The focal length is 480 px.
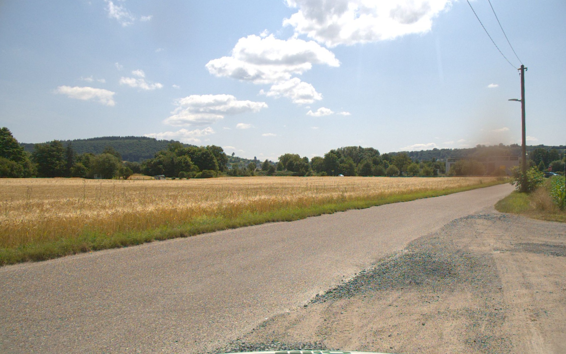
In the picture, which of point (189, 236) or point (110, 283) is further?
point (189, 236)

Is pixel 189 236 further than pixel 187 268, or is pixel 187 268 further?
pixel 189 236

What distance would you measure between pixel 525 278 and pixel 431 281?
136cm

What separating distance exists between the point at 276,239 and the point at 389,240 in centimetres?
251

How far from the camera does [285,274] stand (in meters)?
7.10

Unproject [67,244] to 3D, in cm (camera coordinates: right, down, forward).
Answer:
(-382, 116, 826)

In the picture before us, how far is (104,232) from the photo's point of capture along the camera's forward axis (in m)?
10.5

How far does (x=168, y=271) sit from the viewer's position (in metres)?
7.02

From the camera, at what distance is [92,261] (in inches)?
307

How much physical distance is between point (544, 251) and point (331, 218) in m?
7.12

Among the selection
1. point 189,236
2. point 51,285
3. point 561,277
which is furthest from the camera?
point 189,236

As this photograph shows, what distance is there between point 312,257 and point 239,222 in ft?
15.4

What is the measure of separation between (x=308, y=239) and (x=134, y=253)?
3.67 metres

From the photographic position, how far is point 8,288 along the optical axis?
19.4 feet

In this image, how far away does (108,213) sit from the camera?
37.3ft

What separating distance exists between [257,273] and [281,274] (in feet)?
1.34

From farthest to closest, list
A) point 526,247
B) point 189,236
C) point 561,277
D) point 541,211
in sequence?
1. point 541,211
2. point 189,236
3. point 526,247
4. point 561,277

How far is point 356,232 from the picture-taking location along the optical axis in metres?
11.7

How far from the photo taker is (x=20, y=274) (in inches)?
267

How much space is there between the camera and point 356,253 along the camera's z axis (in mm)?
8774

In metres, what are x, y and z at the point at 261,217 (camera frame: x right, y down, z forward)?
(-0.76, 1.19, 13.65)

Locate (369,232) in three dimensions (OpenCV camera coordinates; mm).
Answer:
(2020, 1367, 11710)
